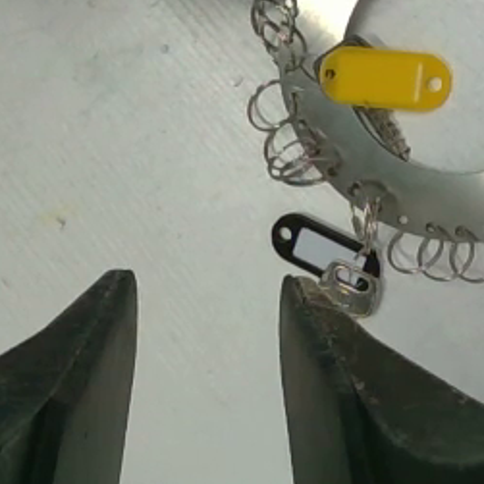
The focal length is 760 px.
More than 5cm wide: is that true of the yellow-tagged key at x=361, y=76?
no
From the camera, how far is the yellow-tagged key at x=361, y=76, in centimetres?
29.1cm
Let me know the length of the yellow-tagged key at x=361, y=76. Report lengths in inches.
2.0in
